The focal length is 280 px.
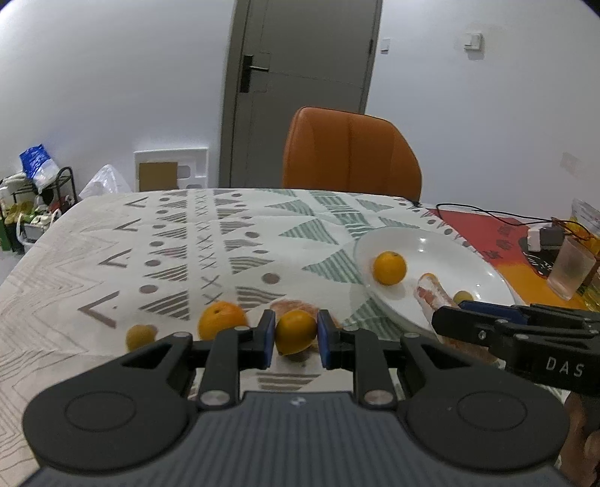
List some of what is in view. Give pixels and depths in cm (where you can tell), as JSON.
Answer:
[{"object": "yellow-orange fruit", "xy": [295, 332], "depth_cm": 13.3}, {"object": "peeled segment", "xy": [284, 306]}, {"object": "small yellow fruit", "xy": [140, 336], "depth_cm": 18.1}, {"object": "counter", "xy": [113, 240], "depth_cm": 30.7}]

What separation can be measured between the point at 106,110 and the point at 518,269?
1921mm

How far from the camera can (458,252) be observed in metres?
0.34

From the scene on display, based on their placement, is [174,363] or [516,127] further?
[516,127]

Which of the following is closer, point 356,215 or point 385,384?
point 385,384

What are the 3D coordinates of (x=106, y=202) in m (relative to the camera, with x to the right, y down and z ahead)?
(-0.331, -0.082, 0.397)

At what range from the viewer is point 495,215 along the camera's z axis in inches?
25.67

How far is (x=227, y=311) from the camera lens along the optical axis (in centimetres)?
20.2

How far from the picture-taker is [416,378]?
0.07 metres

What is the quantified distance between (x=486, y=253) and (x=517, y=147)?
0.59m

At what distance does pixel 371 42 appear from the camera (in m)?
1.37

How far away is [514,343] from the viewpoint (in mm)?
92

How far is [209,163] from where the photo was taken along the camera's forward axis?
1562mm

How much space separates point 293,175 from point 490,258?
0.48m

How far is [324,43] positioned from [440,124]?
2.870 ft

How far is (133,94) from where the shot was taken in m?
1.20

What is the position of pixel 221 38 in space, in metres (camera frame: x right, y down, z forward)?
(-0.424, -1.182, 1.178)

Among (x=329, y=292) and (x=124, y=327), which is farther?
(x=329, y=292)
